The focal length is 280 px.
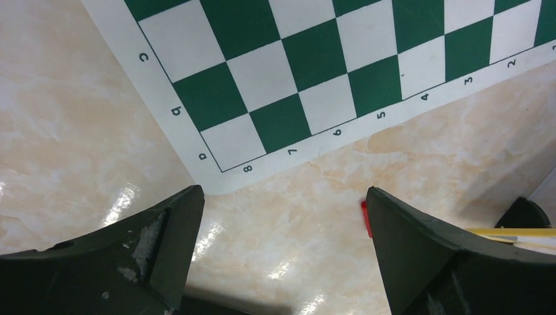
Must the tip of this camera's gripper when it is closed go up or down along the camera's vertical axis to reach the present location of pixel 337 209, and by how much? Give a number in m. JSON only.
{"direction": "down", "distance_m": 0.029}

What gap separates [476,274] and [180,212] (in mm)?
101

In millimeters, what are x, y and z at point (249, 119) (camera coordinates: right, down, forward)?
(-23, -27, 199)

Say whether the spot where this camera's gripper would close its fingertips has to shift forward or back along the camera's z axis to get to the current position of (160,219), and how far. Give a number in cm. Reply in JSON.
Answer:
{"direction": "back", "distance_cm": 5.1}

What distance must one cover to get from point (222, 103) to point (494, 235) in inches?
10.31

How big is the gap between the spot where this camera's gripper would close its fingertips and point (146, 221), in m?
0.071

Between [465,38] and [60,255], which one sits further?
[465,38]

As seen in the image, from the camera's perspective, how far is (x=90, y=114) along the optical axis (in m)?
0.176

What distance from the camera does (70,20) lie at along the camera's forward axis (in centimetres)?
14.9

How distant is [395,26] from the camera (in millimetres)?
187

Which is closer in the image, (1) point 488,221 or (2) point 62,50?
(2) point 62,50

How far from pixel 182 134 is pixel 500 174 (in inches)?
12.08

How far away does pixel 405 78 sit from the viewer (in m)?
0.208

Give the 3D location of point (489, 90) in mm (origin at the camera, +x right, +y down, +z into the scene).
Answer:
(170, -55, 230)

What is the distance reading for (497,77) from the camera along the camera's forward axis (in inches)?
8.81

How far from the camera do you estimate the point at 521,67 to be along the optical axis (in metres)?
0.225

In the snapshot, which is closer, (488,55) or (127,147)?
(127,147)

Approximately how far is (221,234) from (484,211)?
28.6cm

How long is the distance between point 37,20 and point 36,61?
0.072 ft

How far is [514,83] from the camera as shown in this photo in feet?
0.761

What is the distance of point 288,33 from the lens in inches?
6.90

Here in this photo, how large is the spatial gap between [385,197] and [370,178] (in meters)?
0.129

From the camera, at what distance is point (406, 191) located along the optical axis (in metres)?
0.270

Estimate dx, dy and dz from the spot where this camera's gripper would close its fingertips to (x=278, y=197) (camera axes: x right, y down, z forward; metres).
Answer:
(-0.004, 0.014, 0.091)

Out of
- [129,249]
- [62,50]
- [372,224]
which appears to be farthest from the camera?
[62,50]

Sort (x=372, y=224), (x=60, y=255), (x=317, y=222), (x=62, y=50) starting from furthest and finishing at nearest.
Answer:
(x=317, y=222), (x=62, y=50), (x=372, y=224), (x=60, y=255)

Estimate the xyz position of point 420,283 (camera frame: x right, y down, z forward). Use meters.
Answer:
(0.042, 0.038, 0.086)
